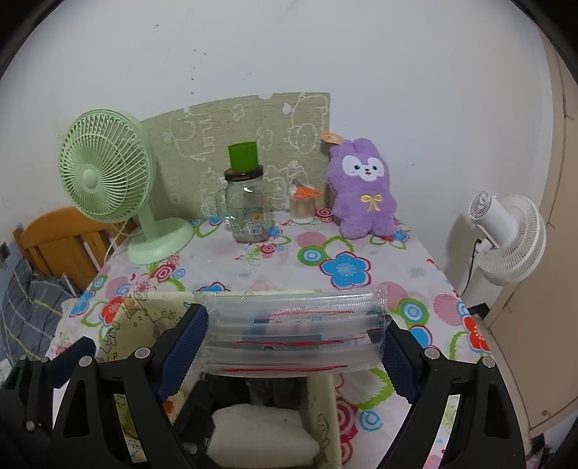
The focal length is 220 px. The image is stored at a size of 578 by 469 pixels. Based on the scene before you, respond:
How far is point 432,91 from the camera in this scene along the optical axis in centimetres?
36.3

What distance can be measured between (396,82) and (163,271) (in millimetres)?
641

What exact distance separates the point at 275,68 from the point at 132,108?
1.156 feet

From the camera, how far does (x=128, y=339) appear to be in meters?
0.16

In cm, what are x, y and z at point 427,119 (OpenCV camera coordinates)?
(35.3, -32.1, 40.8)

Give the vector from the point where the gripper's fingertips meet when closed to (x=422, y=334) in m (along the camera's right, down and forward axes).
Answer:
(0.171, 0.075, 0.100)

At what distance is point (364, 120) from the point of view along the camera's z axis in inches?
16.68

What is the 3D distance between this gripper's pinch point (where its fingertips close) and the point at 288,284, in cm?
20.1

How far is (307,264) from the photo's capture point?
0.36 meters

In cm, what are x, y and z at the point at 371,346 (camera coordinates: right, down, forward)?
(4.0, 4.7, 9.3)

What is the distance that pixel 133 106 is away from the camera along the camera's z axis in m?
0.36

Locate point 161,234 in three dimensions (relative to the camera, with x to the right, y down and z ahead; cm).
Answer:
(-28.0, -2.9, 43.9)

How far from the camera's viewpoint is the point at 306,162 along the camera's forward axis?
480 mm

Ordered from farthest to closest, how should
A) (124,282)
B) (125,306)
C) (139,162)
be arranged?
1. (124,282)
2. (139,162)
3. (125,306)

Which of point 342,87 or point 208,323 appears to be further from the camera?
point 342,87

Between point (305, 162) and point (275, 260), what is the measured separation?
246 millimetres

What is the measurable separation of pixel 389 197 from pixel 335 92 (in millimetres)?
256

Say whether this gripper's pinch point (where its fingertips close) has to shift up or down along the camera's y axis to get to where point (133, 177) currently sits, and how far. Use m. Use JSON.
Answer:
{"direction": "up", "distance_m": 0.146}

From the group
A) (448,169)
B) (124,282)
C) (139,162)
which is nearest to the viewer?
(139,162)

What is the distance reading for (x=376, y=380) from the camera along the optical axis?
19.3 centimetres

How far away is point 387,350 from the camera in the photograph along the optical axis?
0.09 metres

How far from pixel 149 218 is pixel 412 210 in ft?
2.18

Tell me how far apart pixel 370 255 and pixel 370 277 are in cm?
5.7

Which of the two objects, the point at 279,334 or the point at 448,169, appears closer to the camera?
the point at 279,334

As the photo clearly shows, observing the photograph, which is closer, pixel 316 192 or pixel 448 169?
pixel 316 192

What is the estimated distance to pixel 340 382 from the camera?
197 millimetres

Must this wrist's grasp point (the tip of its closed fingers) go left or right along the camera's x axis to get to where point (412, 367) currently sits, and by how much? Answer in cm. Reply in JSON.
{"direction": "right", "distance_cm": 4.5}
